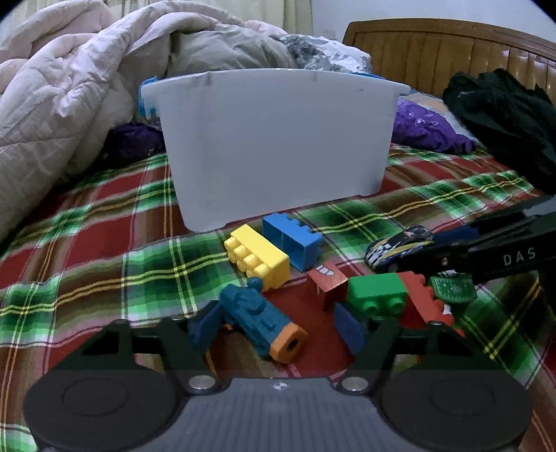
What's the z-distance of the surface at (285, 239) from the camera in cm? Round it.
19 centimetres.

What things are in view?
In view are a black gripper, colourful blocks, a white tub, a striped plaid cloth, a pale puffy blanket, and some purple and dark fabric.

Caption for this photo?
A robot gripper reaches towards colourful toy blocks on a striped cloth in front of a white tub.

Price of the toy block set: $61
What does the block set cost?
The block set costs $61.

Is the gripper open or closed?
It looks open.

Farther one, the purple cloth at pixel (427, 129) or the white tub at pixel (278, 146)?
The purple cloth.

